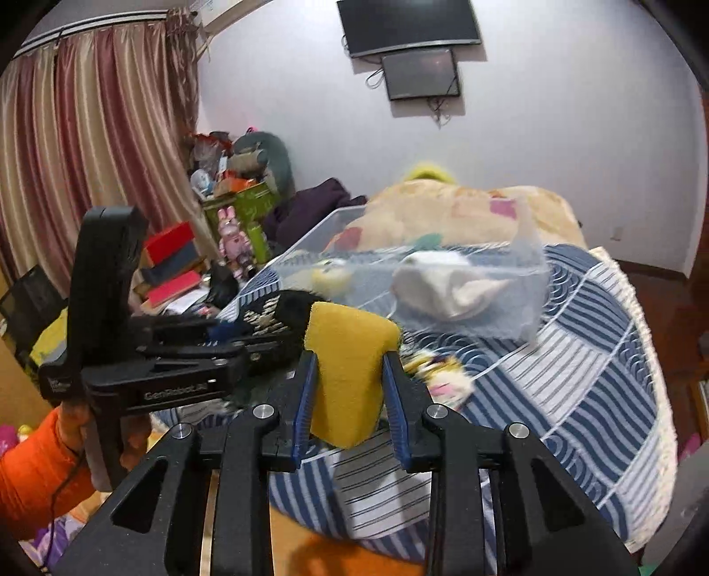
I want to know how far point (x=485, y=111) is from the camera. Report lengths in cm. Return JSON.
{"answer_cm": 108.3}
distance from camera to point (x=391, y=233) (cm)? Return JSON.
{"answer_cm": 72.7}
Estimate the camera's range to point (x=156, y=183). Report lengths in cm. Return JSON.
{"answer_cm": 140.1}
